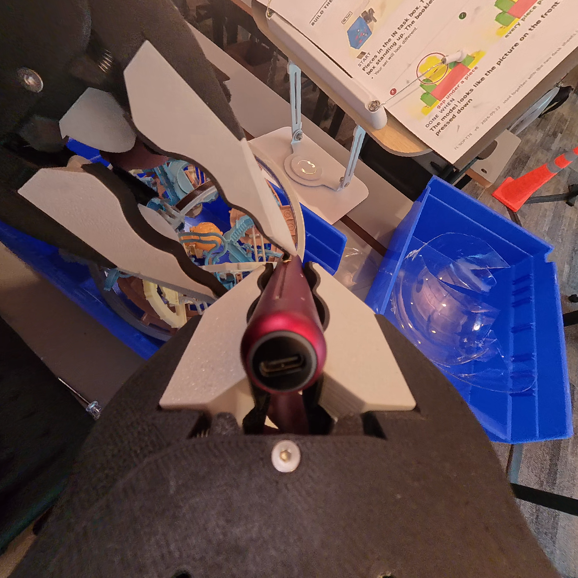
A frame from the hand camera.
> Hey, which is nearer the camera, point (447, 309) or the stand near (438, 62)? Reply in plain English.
Of point (447, 309) and the stand near (438, 62), the camera is closer to the stand near (438, 62).
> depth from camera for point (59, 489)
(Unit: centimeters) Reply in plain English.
Point (59, 489) lies at roughly 19.2 cm from the camera.
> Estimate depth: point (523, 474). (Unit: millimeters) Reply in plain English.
In this image, the depth of point (523, 474) is roughly 1323 mm.
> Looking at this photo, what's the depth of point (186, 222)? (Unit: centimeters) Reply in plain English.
The estimated depth of point (186, 222) from the camera is 30.4 cm.
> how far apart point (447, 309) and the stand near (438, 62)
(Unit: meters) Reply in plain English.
Point (447, 309) and the stand near (438, 62) are 0.281 m apart.
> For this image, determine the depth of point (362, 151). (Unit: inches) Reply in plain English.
The camera sees point (362, 151) at a depth of 54.9 in.
